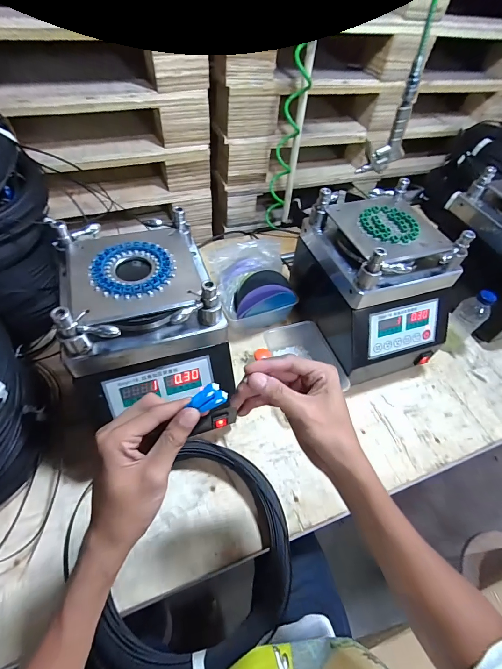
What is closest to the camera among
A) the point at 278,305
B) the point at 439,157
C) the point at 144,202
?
the point at 278,305

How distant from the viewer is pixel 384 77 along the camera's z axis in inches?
33.37

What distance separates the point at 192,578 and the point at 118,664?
0.119 meters

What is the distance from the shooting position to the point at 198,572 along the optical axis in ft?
1.562

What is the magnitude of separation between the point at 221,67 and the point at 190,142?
0.172m

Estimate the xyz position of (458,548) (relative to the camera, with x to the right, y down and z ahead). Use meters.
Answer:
(0.795, 0.819, 1.232)

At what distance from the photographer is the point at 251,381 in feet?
1.019

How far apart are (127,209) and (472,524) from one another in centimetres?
170.0

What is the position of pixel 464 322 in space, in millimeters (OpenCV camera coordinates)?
(473, -27, 713)

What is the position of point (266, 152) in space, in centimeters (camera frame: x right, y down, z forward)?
(4.4, -51.2, 90.4)

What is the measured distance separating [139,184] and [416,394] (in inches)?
34.77

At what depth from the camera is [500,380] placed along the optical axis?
0.717 metres

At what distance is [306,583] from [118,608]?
1.007 feet

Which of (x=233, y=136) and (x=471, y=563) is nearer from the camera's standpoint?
(x=233, y=136)

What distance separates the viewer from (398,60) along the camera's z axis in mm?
806

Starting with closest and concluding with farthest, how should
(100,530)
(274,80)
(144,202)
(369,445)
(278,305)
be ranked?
(100,530) → (369,445) → (278,305) → (274,80) → (144,202)

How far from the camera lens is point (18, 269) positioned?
593 millimetres

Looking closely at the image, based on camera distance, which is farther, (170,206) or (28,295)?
(170,206)

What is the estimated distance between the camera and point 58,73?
0.836 metres

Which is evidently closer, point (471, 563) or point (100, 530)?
point (100, 530)

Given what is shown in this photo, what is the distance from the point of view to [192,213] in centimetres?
98.3

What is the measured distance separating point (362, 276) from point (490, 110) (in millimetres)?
1051

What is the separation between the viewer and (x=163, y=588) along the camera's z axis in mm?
457
